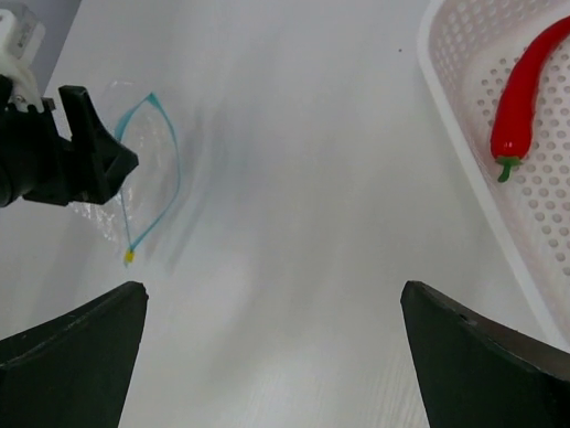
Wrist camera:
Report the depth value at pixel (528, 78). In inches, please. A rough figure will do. 14 inches
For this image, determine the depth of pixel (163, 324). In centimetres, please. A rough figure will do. 50 centimetres
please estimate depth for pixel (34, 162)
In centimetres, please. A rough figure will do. 33 centimetres
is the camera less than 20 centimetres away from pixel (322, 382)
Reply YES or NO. NO
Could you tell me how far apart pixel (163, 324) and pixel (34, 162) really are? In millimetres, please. 242 millimetres
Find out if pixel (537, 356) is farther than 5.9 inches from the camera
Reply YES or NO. NO
